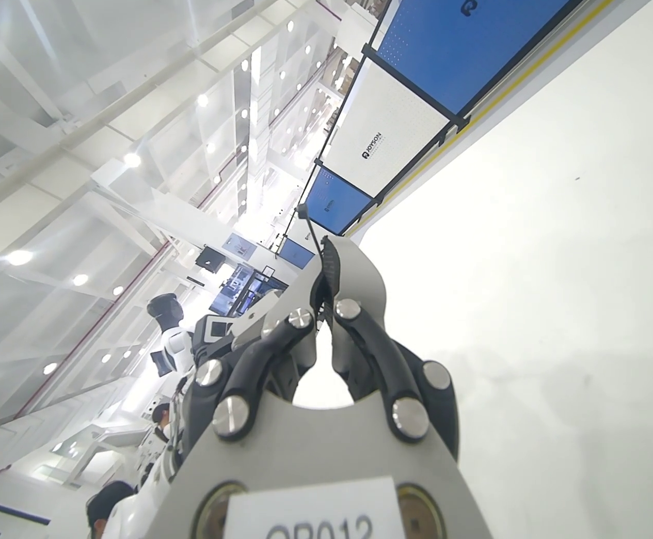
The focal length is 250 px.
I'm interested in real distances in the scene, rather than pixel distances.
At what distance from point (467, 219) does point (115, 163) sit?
5505 mm

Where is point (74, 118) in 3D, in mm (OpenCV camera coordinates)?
(-4041, -2429, 3601)

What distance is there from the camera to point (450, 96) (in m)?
1.853

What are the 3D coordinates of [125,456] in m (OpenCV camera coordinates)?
(-3.787, 3.520, 4.583)

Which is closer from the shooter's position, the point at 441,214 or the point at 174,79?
the point at 441,214

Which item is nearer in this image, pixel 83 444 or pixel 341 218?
pixel 341 218

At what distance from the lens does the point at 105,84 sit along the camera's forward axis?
3.632 metres

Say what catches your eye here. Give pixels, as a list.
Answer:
- zip tie (304, 216)

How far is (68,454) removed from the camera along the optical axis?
463.5cm

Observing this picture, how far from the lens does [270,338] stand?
0.274ft

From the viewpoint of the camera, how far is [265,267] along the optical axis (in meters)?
4.988

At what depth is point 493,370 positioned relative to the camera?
19.4 centimetres

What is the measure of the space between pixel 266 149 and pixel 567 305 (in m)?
7.306

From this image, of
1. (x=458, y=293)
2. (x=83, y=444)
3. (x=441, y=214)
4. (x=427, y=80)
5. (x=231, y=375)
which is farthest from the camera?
(x=83, y=444)

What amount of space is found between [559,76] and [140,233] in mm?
6799

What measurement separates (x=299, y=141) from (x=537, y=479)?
23.973ft

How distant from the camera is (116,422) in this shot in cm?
554.7

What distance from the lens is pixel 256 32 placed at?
4.698m
